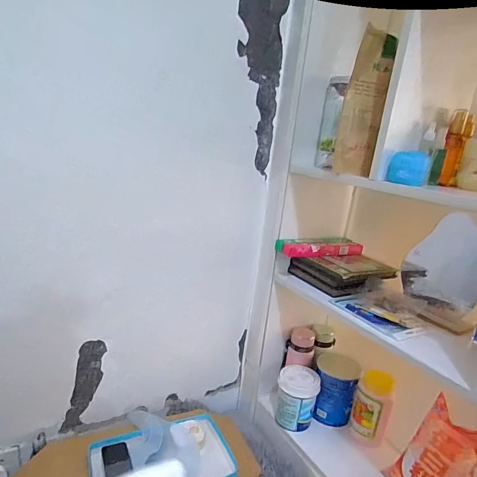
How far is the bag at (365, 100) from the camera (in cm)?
73.2
